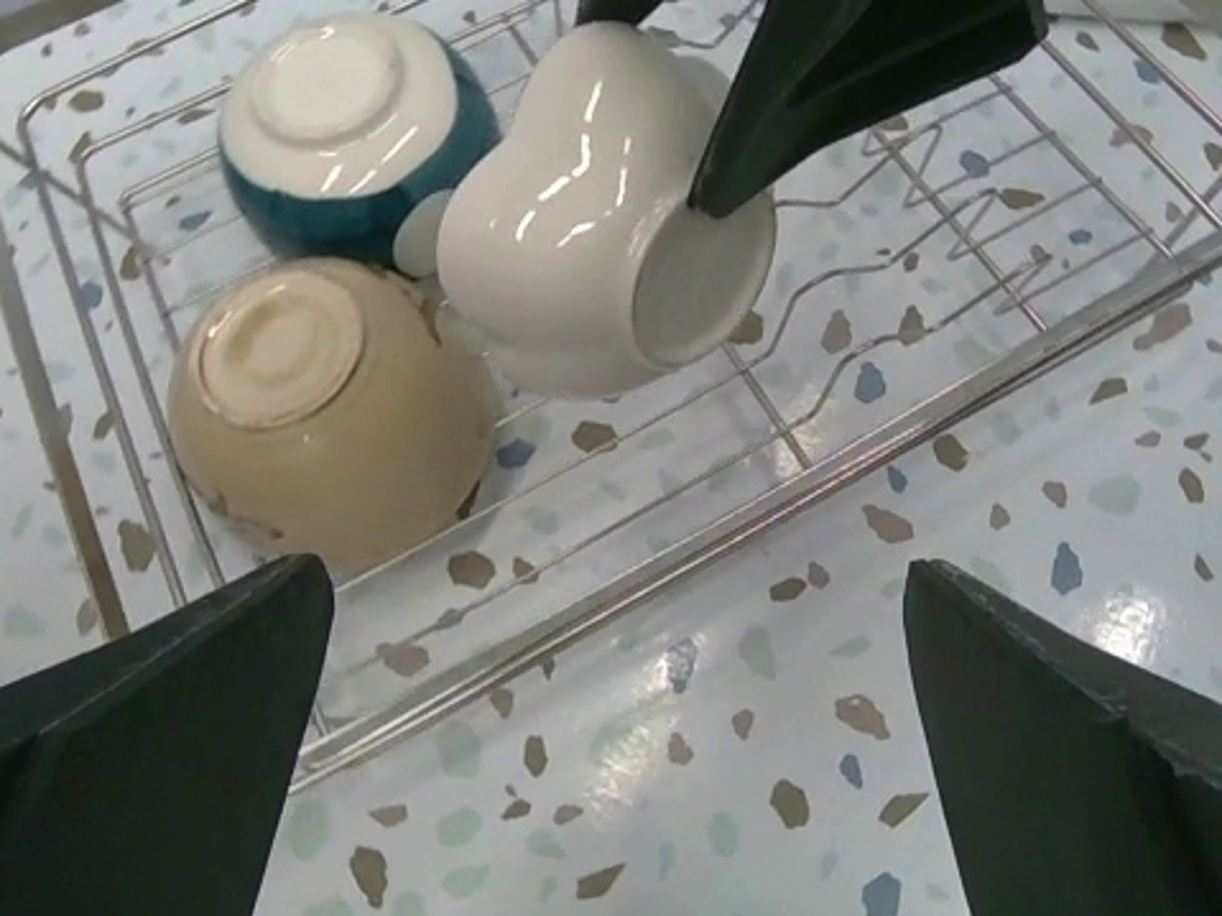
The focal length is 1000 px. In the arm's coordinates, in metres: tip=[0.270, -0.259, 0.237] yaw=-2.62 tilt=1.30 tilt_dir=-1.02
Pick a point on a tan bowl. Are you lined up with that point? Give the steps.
Tan bowl: pixel (332, 414)
Spot straight below the gripper: (706, 767)
Offset right in the image ~ -0.112 m
Offset up in the image ~ 0.097 m
Image right, in the arm's axes = (cos(yaw), sin(yaw)) = (cos(-2.62), sin(-2.62)) = (-0.867, -0.498)
Image up, in the arm's axes = (-sin(yaw), cos(yaw)) = (0.498, -0.867)
Move = offset right * image right + offset up * image up = -0.112 * (-0.867, -0.498) + 0.097 * (0.498, -0.867) = (0.145, -0.028) m
Goal = tip + move = (0.270, -0.259) + (0.145, -0.028) = (0.415, -0.287) m
Length of the move = sqrt(0.145**2 + (-0.028)**2) = 0.148 m
Lined up (within 0.02 m)? 0.148 >= 0.02, so no
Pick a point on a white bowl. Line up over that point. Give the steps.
White bowl: pixel (598, 287)
Spot straight below the gripper: (706, 767)
Offset right in the image ~ -0.012 m
Offset up in the image ~ 0.082 m
Image right, in the arm's axes = (cos(yaw), sin(yaw)) = (cos(-2.62), sin(-2.62)) = (-0.867, -0.498)
Image up, in the arm's axes = (-sin(yaw), cos(yaw)) = (0.498, -0.867)
Move = offset right * image right + offset up * image up = -0.012 * (-0.867, -0.498) + 0.082 * (0.498, -0.867) = (0.051, -0.065) m
Goal = tip + move = (0.270, -0.259) + (0.051, -0.065) = (0.321, -0.324) m
Length of the move = sqrt(0.051**2 + (-0.065)**2) = 0.083 m
Lined up before the move (within 0.02 m)? 0.083 >= 0.02, so no
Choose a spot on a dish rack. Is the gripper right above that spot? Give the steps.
Dish rack: pixel (973, 241)
Spot straight below the gripper: (706, 767)
Offset right in the image ~ 0.119 m
Offset up in the image ~ 0.213 m
Image right, in the arm's axes = (cos(yaw), sin(yaw)) = (cos(-2.62), sin(-2.62)) = (-0.867, -0.498)
Image up, in the arm's axes = (-sin(yaw), cos(yaw)) = (0.498, -0.867)
Move = offset right * image right + offset up * image up = 0.119 * (-0.867, -0.498) + 0.213 * (0.498, -0.867) = (0.003, -0.244) m
Goal = tip + move = (0.270, -0.259) + (0.003, -0.244) = (0.273, -0.503) m
Length of the move = sqrt(0.003**2 + (-0.244)**2) = 0.244 m
Lined up (within 0.02 m)? 0.244 >= 0.02, so no
